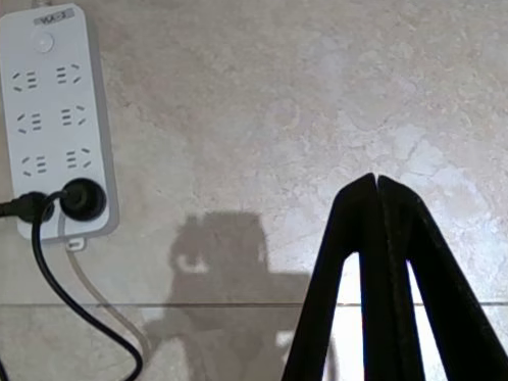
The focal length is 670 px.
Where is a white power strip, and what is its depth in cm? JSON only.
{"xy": [54, 99], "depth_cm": 63.4}
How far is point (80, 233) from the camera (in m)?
0.621
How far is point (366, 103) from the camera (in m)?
0.673
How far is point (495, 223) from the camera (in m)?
0.662
